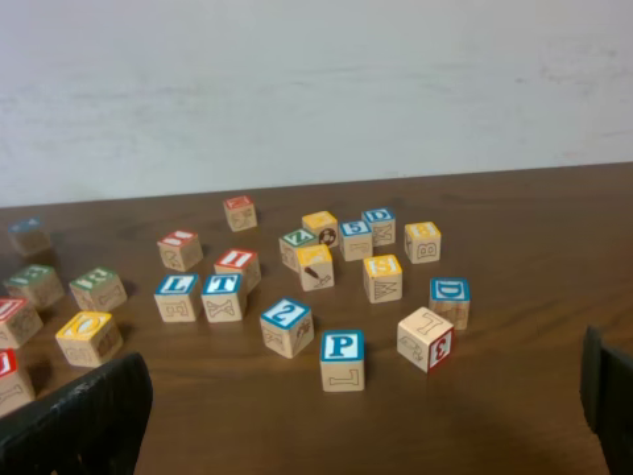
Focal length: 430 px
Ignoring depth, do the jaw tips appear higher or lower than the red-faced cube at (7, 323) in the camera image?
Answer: lower
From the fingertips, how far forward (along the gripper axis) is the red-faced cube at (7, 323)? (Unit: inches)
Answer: 8.0
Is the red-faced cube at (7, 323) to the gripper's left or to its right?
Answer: left
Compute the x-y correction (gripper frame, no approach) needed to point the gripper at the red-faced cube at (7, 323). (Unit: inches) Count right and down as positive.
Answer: (-11.2, 5.2)
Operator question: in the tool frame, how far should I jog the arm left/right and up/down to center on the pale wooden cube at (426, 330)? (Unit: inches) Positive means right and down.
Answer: (1.8, 4.7)
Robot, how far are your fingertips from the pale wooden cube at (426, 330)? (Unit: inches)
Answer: 8.7
